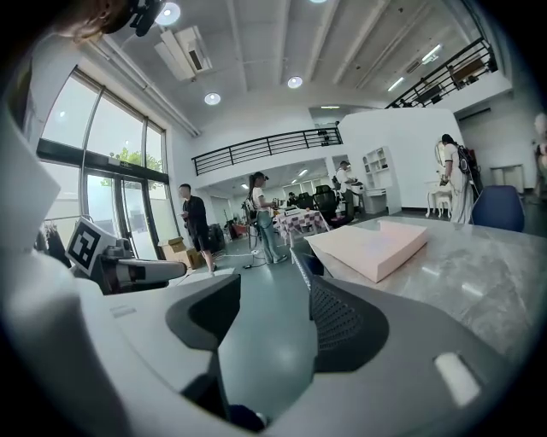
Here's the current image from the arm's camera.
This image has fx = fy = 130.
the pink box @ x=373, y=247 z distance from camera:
0.40 m
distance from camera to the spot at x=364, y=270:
0.30 m
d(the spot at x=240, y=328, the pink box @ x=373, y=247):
1.23 m
